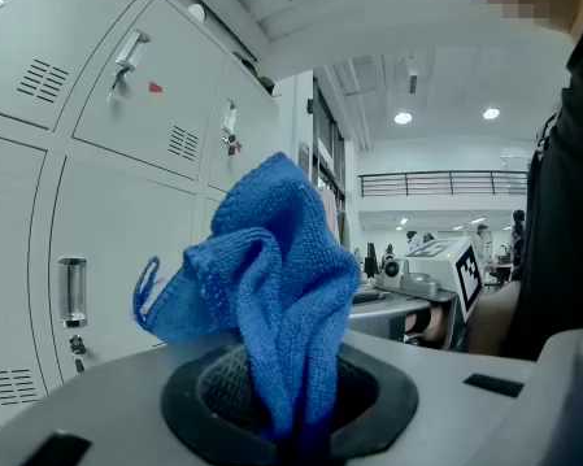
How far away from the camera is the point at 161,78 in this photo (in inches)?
11.63

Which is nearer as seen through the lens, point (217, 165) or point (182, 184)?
point (182, 184)

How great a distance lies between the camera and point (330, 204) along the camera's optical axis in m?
1.387

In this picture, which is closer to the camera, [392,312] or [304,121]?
[392,312]

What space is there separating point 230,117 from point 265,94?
259mm

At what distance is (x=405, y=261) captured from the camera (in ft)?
0.625

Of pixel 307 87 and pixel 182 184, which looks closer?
pixel 182 184

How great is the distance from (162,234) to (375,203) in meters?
5.617

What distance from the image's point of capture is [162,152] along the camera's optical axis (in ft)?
1.078

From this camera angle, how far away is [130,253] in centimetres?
28.1

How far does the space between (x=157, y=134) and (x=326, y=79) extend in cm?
416.6

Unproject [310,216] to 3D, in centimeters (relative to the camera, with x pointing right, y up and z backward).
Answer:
(0.8, 0.7, -7.7)

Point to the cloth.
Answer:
[269, 277]

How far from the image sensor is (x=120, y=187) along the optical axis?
0.260 metres

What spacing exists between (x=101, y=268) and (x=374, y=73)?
5026 millimetres

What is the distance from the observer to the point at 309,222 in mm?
77

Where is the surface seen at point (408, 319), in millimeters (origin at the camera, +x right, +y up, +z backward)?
(92, -68, -136)

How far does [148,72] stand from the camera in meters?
0.267
